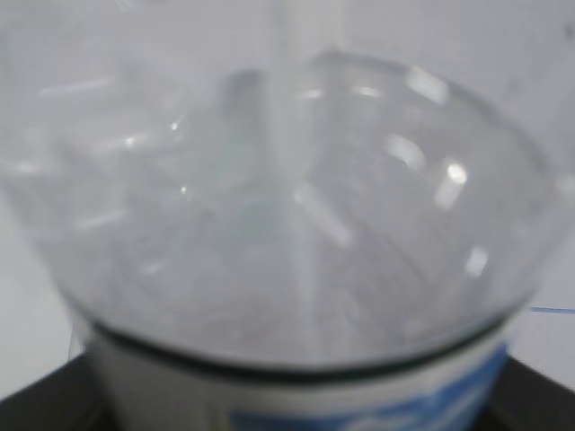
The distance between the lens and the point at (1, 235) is 40.4 cm.
